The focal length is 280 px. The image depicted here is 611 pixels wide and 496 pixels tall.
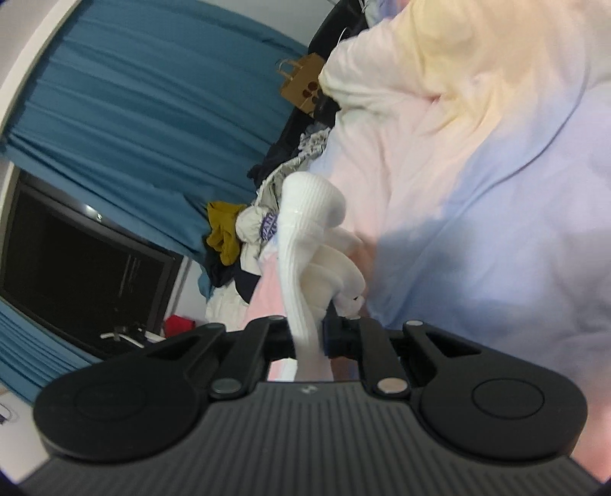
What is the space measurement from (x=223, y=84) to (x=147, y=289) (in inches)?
54.33

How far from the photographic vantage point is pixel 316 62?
1162mm

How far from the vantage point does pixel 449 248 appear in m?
0.217

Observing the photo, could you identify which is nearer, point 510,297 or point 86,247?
point 510,297

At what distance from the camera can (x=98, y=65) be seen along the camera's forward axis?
3.625ft

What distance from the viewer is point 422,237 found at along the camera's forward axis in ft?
0.810

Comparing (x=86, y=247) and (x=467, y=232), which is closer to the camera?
(x=467, y=232)

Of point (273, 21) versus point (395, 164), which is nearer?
point (395, 164)

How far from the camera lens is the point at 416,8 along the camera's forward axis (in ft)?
0.827

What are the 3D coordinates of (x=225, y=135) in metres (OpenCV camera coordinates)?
(-0.477, -0.573, 1.440)

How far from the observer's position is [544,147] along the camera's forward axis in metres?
0.160

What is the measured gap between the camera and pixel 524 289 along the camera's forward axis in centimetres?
14.9

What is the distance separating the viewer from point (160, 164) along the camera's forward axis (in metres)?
1.355

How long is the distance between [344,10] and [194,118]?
960mm

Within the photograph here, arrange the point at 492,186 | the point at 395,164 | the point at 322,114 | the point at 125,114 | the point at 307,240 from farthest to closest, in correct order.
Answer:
the point at 125,114 > the point at 322,114 > the point at 395,164 > the point at 492,186 > the point at 307,240

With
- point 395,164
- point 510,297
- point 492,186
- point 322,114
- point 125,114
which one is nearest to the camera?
point 510,297

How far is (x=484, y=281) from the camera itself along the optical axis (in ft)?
0.586

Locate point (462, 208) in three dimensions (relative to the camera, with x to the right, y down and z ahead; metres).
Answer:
(0.129, -0.026, 0.219)

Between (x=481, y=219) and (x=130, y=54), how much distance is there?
1.915 m

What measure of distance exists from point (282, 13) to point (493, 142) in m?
1.631

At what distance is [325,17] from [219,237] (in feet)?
4.247

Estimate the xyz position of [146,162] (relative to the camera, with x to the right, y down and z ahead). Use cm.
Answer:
(-91.3, -42.5, 133.6)

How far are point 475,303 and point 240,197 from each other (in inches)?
57.38
